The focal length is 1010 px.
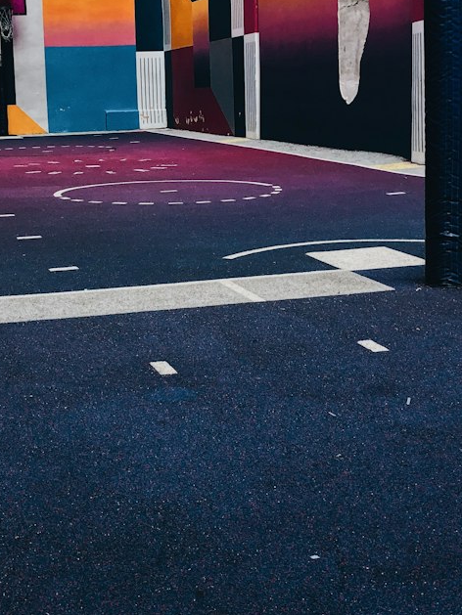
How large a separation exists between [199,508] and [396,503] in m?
0.59

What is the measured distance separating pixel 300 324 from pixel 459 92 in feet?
5.20

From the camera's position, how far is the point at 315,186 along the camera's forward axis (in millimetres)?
10615

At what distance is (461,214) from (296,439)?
2.55m

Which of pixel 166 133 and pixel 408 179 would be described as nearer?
pixel 408 179

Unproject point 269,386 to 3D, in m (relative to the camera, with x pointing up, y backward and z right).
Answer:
(-0.32, -4.18, 0.15)

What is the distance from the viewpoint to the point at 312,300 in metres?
5.58

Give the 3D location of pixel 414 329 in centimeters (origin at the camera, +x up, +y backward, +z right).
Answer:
(-10, -497, 88)

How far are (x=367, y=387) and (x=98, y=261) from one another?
3052mm

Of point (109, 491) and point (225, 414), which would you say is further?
point (225, 414)

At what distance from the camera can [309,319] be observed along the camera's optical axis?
17.1 feet

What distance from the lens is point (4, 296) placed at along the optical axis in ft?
18.9

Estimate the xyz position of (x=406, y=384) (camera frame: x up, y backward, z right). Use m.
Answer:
(-0.30, -4.18, 0.71)

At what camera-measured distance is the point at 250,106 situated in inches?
700

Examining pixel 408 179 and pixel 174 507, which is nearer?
pixel 174 507

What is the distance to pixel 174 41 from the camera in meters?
21.6

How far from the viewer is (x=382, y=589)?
2635mm

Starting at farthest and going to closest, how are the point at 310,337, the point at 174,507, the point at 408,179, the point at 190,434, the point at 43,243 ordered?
1. the point at 408,179
2. the point at 43,243
3. the point at 310,337
4. the point at 190,434
5. the point at 174,507

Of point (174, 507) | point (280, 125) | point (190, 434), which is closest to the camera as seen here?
point (174, 507)

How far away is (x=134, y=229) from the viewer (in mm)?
8087

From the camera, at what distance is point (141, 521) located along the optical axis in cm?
300

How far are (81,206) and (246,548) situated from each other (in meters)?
6.99

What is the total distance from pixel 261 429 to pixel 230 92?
1556cm
